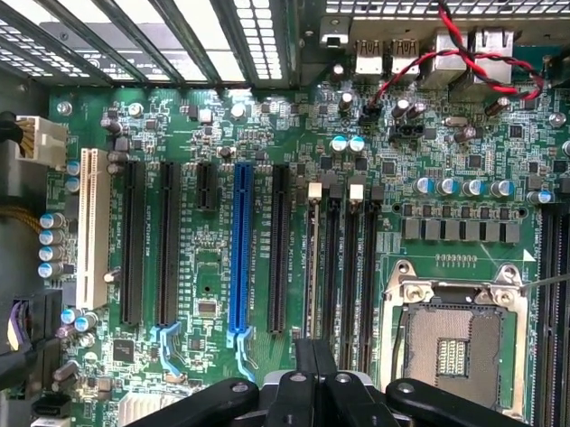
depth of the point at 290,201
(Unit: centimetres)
19.5 cm
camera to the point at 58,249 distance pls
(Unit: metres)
0.199 m
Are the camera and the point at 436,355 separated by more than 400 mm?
no
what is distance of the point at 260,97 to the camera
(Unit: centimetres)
19.8 cm
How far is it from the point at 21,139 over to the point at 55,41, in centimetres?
4.8 cm
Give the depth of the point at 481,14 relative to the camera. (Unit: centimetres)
15.3 cm
